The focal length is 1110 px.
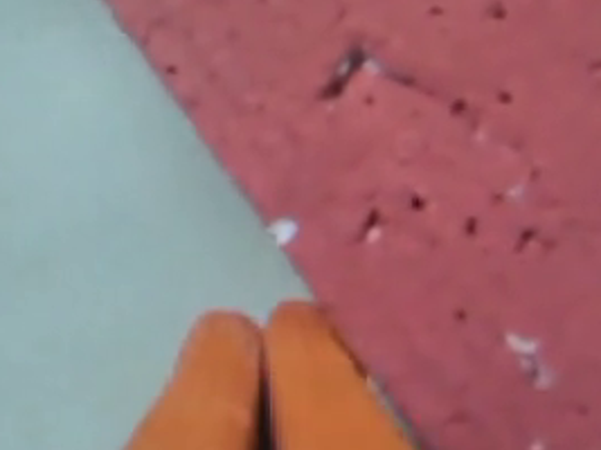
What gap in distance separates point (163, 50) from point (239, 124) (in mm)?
11

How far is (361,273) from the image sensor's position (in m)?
0.109

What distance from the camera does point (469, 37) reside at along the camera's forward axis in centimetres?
10.9

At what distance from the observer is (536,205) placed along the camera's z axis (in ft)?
0.350

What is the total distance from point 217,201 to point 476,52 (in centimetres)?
5.9

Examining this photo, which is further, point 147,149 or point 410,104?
point 147,149

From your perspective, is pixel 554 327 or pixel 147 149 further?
pixel 147 149

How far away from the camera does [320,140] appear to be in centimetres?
11.0

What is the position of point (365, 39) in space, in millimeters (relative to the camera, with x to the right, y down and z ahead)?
(7, -19, 110)

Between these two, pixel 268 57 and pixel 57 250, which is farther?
pixel 57 250

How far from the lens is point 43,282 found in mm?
162

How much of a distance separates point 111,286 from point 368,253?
0.061m

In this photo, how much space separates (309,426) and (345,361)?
0.013 metres

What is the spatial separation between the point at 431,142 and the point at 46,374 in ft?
0.253

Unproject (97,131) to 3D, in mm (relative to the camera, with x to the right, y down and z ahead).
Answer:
(-30, -14, 162)

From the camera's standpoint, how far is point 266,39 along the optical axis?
0.111 m

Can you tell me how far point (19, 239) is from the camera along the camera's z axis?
16.3 centimetres

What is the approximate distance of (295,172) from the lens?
0.361 ft

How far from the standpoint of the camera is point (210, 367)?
0.101 m

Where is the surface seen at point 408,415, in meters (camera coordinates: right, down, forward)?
(0.010, 0.018, 0.107)
